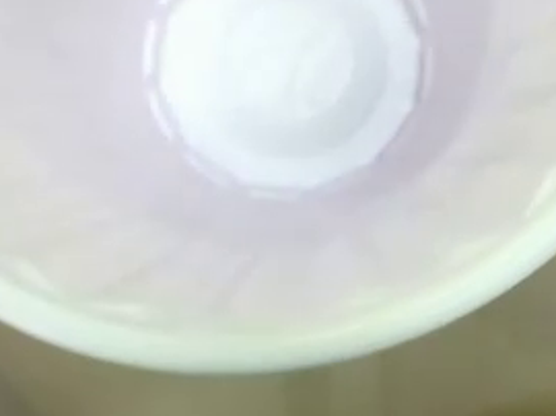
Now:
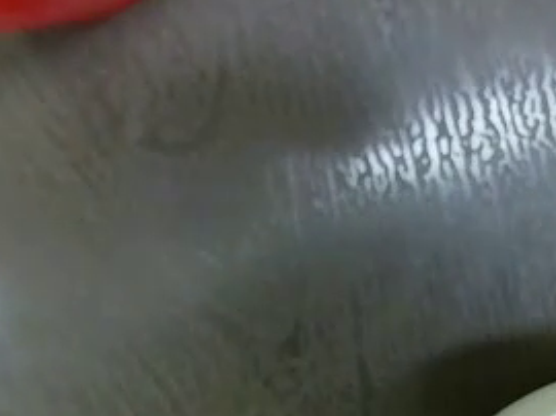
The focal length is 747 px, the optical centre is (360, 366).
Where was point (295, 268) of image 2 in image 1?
out of view
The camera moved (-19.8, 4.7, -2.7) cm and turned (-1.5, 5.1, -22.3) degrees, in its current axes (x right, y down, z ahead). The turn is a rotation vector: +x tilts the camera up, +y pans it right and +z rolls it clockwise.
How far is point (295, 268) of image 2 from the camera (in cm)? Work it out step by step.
In image 1: out of view, so can't triangulate
Depth ~ 17.5 cm
